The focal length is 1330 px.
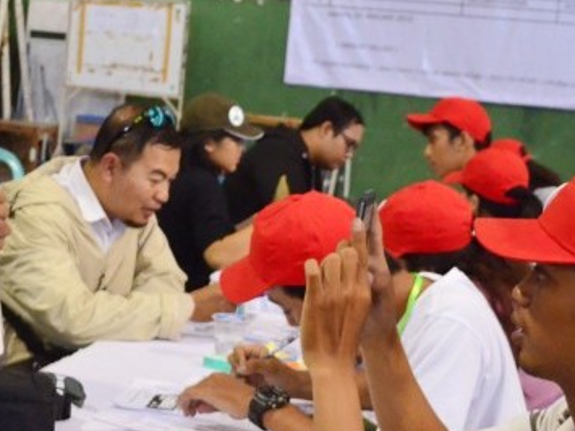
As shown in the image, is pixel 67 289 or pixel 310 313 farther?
pixel 67 289

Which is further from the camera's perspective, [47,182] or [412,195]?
[47,182]

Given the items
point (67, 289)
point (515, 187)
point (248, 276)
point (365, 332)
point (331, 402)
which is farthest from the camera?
point (515, 187)

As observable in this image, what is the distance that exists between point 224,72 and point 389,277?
7368 millimetres

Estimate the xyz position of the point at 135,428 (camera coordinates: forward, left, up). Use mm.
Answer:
(2301, 264, -370)

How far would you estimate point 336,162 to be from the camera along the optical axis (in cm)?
597

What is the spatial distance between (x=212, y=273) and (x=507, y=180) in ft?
3.37

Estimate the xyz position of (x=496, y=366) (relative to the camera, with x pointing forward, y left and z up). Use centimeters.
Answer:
(237, -36, -26)

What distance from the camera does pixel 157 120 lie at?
11.2ft

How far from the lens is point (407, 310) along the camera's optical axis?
2375 millimetres

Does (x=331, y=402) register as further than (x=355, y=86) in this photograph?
No

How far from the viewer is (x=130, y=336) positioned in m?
3.23

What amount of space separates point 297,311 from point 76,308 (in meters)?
0.83

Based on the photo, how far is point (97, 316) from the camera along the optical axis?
3179 millimetres

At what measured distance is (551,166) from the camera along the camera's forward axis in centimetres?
877

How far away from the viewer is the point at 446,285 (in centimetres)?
236

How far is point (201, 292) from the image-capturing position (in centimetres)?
348

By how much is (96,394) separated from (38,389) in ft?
1.43

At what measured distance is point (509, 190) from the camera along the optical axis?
447 centimetres

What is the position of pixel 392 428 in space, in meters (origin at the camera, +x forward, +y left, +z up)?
(1.92, -0.15, -0.30)

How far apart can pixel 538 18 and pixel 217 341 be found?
5858 millimetres

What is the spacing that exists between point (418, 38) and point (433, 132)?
2938 millimetres

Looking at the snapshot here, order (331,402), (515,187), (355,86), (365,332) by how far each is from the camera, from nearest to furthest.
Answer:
1. (331,402)
2. (365,332)
3. (515,187)
4. (355,86)
